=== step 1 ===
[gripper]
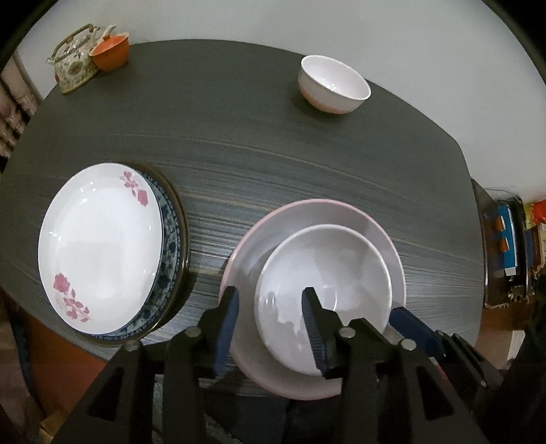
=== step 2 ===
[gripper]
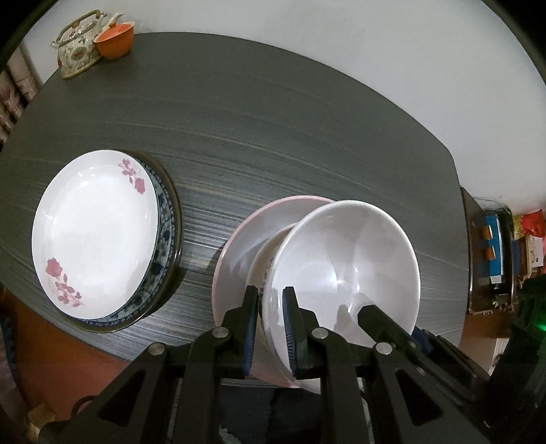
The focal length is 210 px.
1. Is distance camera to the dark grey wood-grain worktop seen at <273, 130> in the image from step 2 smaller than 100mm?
no
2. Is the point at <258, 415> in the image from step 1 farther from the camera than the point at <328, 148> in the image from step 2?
no
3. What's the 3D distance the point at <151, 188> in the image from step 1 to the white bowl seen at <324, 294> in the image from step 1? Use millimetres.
173mm
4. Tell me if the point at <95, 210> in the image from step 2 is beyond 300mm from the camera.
no
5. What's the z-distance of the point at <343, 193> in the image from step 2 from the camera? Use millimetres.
251mm
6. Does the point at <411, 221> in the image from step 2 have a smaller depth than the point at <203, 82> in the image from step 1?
no
